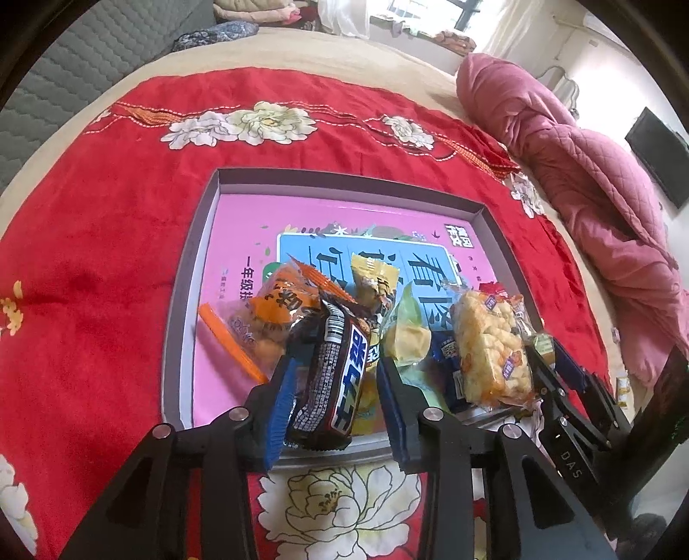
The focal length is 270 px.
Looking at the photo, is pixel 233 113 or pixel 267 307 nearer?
pixel 267 307

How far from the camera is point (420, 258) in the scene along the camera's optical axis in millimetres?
240

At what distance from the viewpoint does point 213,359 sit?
0.151 metres

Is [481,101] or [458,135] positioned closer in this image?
[458,135]

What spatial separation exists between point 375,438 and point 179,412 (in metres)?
0.119

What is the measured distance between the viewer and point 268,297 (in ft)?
0.451

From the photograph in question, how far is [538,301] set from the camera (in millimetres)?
264

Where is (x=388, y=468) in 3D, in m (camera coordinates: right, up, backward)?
(0.032, -0.113, -0.145)

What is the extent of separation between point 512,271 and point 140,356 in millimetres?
340

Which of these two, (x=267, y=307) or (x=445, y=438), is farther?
(x=267, y=307)

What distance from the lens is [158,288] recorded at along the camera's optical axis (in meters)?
0.161

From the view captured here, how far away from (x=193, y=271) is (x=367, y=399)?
0.143 m

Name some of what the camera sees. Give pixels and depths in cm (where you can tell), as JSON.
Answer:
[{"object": "dark chocolate bar", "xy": [332, 366], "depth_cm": 12.4}, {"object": "pink book cover", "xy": [241, 224], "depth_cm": 20.8}, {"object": "orange packet", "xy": [276, 310], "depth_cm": 13.5}, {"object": "shallow grey box", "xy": [203, 259], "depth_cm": 18.3}, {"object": "puffed rice bar", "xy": [491, 345], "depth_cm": 14.5}, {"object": "pink quilt", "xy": [603, 185]}]

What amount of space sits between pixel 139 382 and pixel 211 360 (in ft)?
0.180

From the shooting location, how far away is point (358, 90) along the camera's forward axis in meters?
0.422

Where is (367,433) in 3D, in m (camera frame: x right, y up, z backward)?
(0.018, -0.086, -0.149)

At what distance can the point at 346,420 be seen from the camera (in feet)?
0.411

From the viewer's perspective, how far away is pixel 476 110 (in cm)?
54.4
